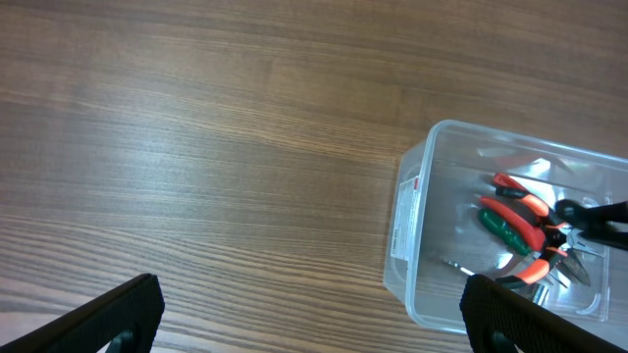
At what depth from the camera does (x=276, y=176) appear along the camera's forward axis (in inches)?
14.28

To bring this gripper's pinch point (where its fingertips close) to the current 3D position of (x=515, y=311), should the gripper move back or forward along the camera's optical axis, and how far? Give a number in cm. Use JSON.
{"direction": "back", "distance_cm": 2.4}

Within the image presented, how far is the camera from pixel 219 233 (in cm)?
34.8

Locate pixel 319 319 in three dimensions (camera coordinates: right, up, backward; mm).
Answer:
(5, -155, -348)

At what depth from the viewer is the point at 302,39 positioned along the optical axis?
0.389m

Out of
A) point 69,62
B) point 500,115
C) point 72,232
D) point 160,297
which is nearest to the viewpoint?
point 160,297

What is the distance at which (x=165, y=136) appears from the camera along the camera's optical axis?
35.5cm

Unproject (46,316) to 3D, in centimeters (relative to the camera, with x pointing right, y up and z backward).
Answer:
(-27.1, -14.0, -31.8)

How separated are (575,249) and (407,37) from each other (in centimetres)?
34.0

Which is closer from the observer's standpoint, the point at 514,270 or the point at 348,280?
the point at 348,280

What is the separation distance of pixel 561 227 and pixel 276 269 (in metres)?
0.328

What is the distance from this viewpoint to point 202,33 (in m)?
0.376

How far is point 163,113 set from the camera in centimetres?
35.8

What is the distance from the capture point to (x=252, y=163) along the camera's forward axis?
0.362 meters

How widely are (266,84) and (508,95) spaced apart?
0.311 metres

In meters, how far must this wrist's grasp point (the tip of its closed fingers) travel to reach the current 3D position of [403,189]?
0.259

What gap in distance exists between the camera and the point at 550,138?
410 mm

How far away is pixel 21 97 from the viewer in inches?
13.51

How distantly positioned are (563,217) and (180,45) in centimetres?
48.3

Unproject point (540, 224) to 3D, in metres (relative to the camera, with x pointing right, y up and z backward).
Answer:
(0.268, -0.055, -0.375)

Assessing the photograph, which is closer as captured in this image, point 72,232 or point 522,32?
point 72,232

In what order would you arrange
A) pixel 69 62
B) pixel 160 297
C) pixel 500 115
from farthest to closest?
pixel 500 115 → pixel 69 62 → pixel 160 297

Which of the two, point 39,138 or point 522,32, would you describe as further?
point 522,32

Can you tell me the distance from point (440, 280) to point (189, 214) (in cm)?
29.4

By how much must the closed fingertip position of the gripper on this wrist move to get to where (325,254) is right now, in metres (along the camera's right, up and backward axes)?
(0.013, -0.053, -0.263)

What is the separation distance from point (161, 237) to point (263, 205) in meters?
0.113

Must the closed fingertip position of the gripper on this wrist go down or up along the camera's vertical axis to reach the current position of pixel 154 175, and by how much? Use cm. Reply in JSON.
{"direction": "up", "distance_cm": 3.6}
